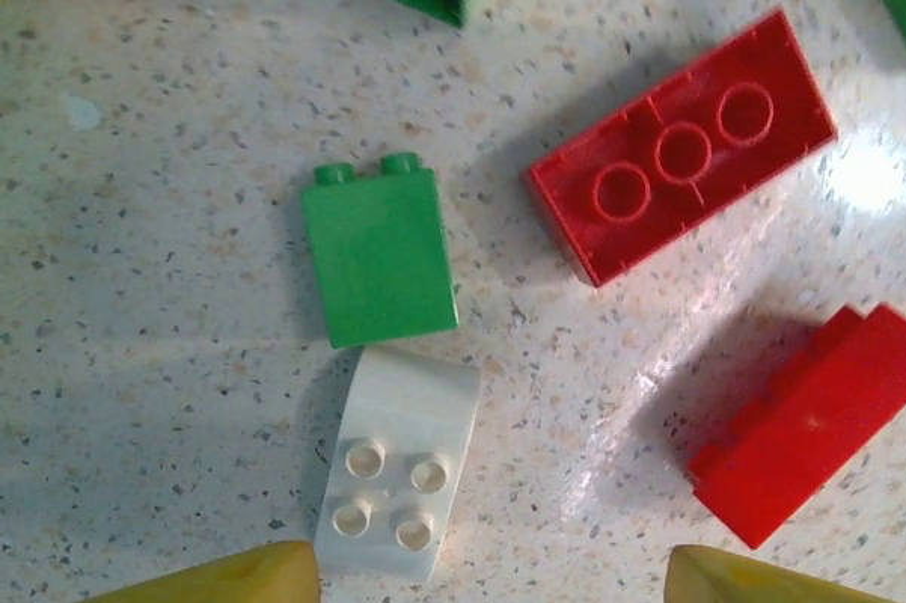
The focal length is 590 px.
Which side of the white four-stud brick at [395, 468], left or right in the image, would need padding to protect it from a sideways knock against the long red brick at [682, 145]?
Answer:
right
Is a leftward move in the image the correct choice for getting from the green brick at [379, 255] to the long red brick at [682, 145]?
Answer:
no
